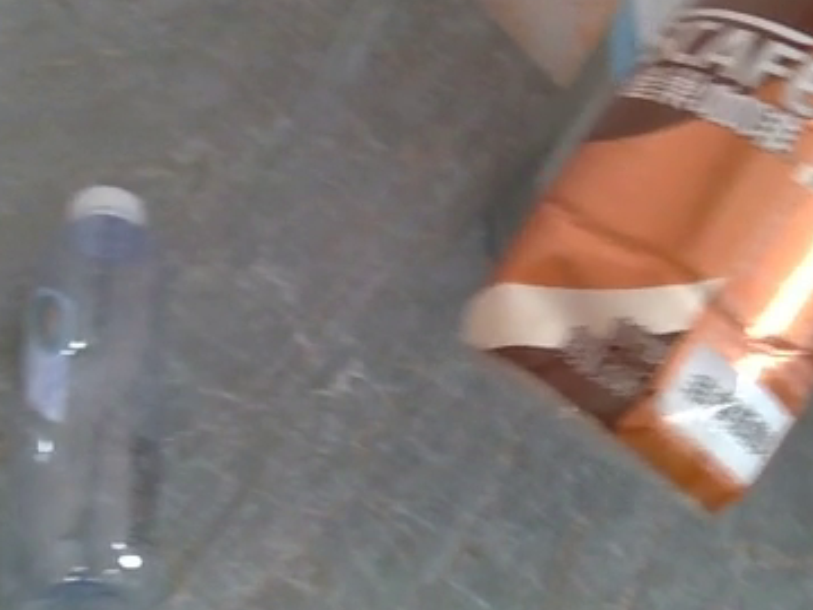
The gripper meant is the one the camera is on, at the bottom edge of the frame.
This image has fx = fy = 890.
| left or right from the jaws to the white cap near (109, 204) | left |
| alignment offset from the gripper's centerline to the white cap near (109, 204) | left 12.0cm, down 7.2cm |
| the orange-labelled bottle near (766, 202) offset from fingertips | right 6.1cm, up 2.0cm, forward 6.4cm |
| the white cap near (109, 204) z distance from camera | 38.8cm |
